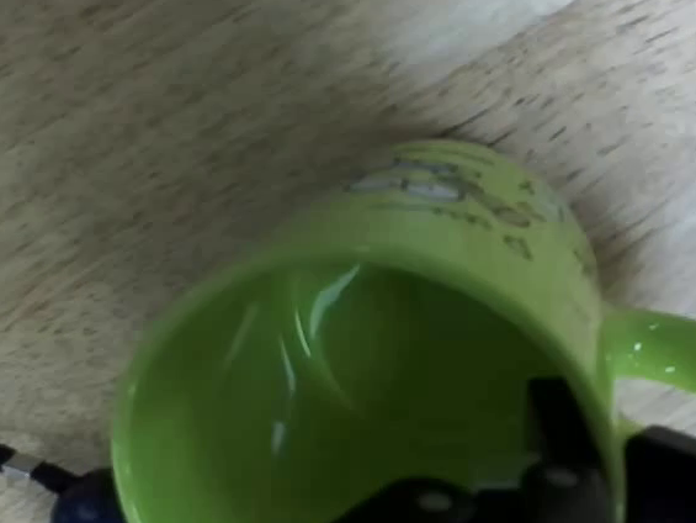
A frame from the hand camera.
front-most of point <125, 58>, point <191, 432> - Point <191, 432>.
point-to-point distance point <125, 58>–point <58, 281> - 6.2 cm.
sensor-to-point <180, 22> distance - 23.5 cm.
